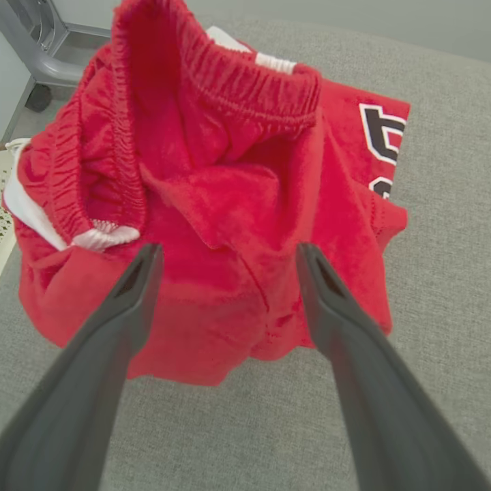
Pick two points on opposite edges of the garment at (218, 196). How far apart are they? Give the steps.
Real size ≈ 19.0 cm
Endpoints: (12, 170), (407, 220)
Size in pixels = sqrt((407 - 12)^2 + (220 - 170)^2) = 398 px
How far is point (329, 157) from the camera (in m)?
0.163
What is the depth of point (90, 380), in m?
0.065
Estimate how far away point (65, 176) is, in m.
0.145
